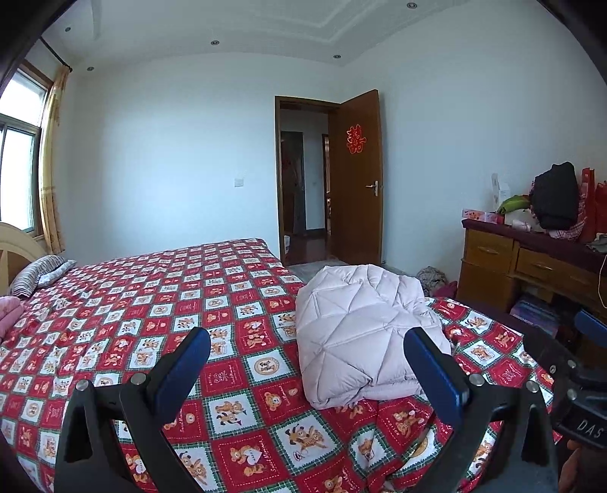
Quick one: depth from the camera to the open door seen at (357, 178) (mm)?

That's 2353 mm.

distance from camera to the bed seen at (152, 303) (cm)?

That's 64.6 cm.

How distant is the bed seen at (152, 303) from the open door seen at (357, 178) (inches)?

Roughly 88.7 in.

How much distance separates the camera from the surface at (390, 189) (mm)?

It's about 2074 mm away.

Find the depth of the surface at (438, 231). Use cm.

Roughly 165.5 cm.

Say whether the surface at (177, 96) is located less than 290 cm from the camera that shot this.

yes

